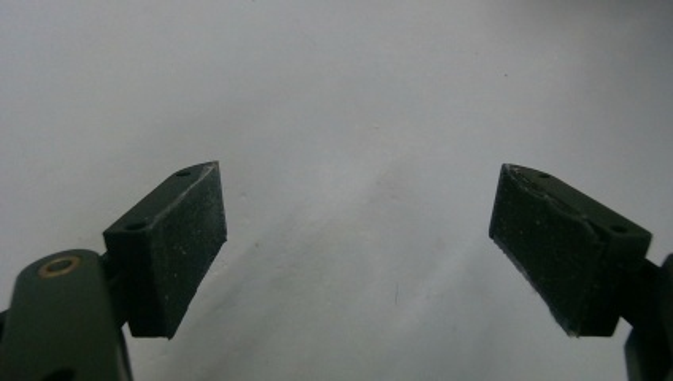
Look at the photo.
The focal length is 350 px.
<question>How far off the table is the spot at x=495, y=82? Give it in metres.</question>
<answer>0.000</answer>
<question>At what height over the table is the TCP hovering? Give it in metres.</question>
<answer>0.036</answer>
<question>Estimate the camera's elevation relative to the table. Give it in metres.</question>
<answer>0.131</answer>
